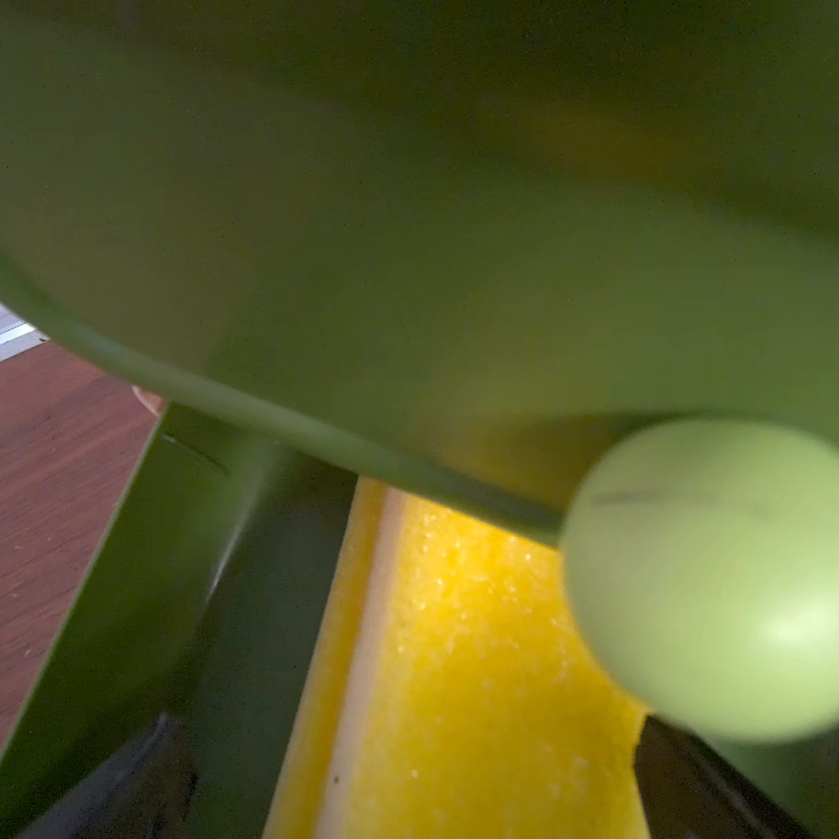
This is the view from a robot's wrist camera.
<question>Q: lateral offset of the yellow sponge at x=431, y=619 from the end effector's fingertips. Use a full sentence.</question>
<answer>The TCP must translate sideways to align with the yellow sponge at x=431, y=619, by 0.5 cm to the right.</answer>
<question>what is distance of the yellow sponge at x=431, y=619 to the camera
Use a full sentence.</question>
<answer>Looking through the camera, the yellow sponge at x=431, y=619 is about 10.4 cm away.</answer>
